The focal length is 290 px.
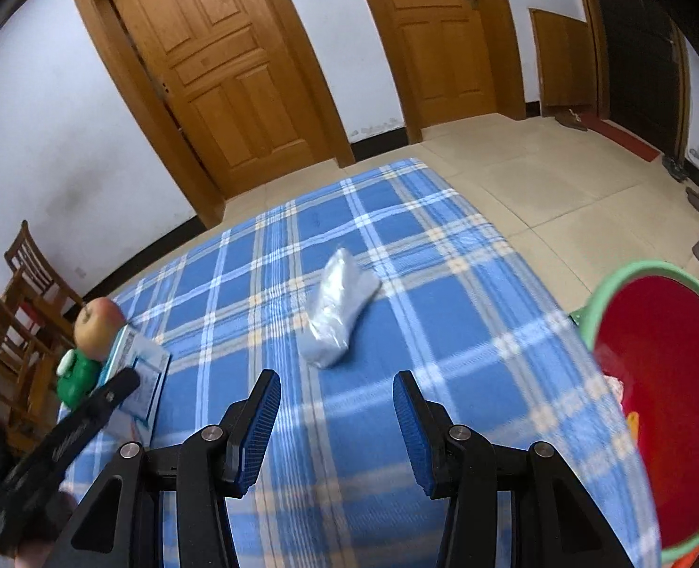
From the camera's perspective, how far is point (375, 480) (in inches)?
4.60

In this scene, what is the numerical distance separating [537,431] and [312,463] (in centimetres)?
11.6

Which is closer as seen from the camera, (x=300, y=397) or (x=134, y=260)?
(x=300, y=397)

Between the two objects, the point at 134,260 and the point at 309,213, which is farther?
the point at 134,260

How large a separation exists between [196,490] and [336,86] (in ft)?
5.395

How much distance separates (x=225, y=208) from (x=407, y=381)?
1.941 meters

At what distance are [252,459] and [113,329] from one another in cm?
27.2

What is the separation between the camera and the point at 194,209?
1.540 metres

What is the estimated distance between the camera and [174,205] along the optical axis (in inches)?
57.85

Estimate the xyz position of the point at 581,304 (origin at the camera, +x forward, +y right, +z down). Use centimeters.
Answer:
(67.0, 69.7, 4.6)

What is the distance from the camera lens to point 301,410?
0.153 metres

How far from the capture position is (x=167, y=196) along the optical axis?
1418mm

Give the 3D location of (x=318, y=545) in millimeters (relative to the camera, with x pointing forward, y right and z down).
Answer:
(98, -14, 126)

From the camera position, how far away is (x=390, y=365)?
158 millimetres

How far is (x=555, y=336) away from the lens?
13.5 centimetres

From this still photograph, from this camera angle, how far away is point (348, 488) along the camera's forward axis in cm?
11.7

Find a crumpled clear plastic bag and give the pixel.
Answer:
(339, 305)

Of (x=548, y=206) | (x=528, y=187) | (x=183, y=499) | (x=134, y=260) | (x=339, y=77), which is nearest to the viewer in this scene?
(x=183, y=499)
